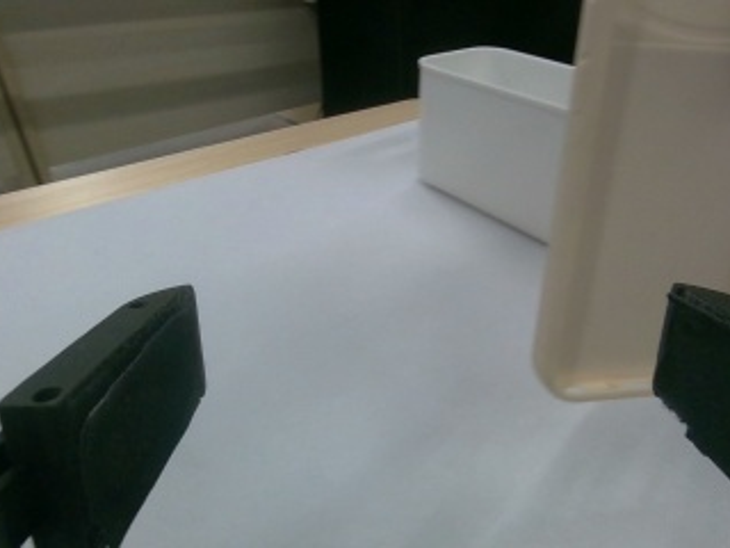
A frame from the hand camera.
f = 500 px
Please report the distance between the lens and the point at <434, 361>.

approx. 251 mm

Please report the distance between the lens and the point at <17, 37>.

approx. 1149 mm

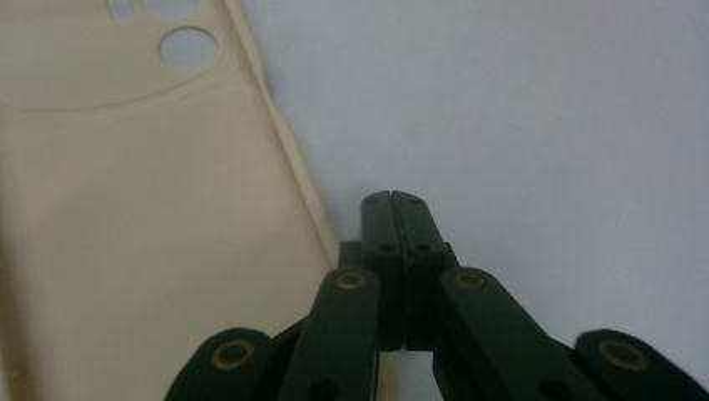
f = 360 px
Please report the distance between the lens and the point at <642, 229>.

approx. 135 mm

Please report the distance between the lens and the point at <117, 261>.

approx. 82 mm

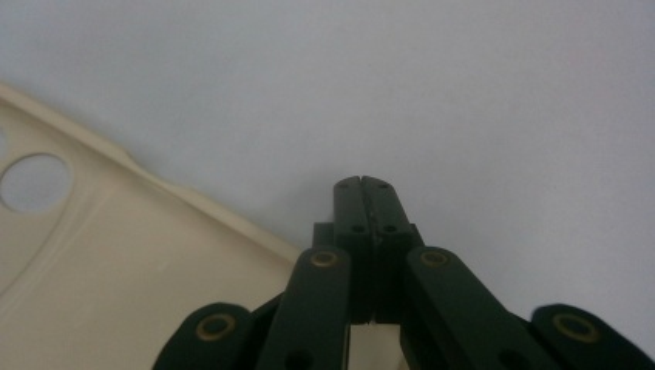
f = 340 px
Please report the distance between the lens and the point at <442, 36>.

approx. 145 mm

Please report the distance between the lens and the point at <238, 20>.

approx. 127 mm

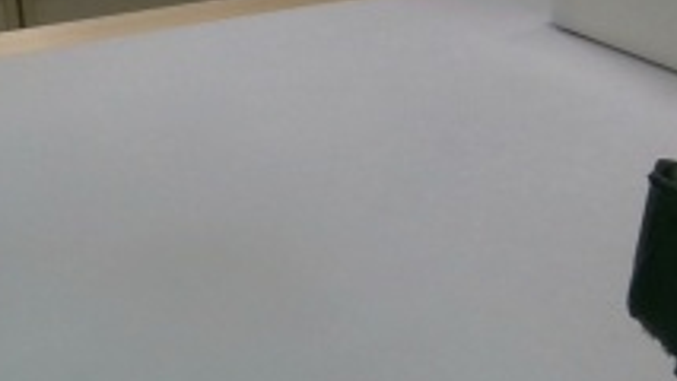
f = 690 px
Please report the distance between the lens and the point at <227, 207>.

approx. 287 mm

Please report the distance between the lens and the point at <198, 331>.

approx. 227 mm

